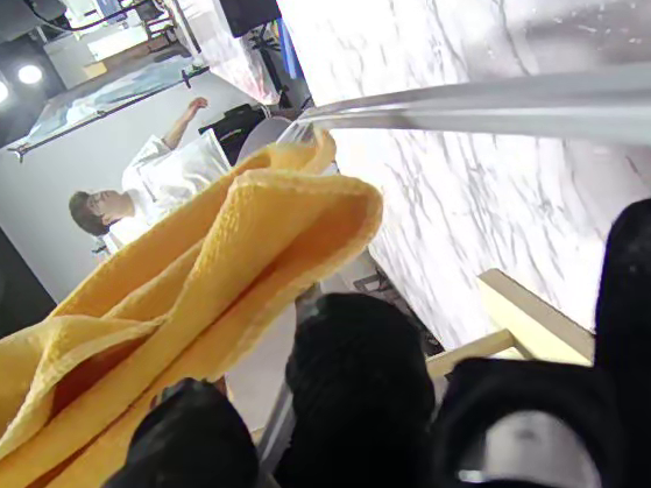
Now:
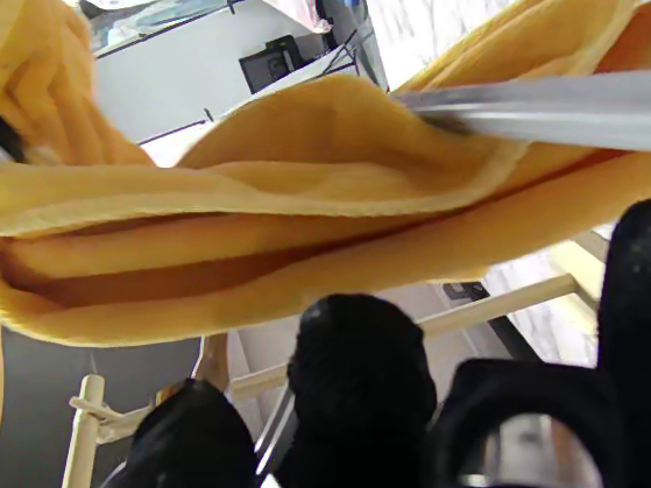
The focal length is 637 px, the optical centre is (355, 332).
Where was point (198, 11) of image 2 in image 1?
[155, 86]
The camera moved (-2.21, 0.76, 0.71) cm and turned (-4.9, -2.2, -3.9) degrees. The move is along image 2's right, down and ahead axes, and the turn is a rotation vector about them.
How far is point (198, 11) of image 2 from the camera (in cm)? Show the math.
Match in image 1: (155, 86)
Lens distortion: small
Corrected for the turn = (155, 86) rotated by (4.9, 2.2, 3.9) degrees = (194, 11)
Parallax in x = 194 - 198 = -4 px, too small to triangulate
Depth ~ 348.7 cm
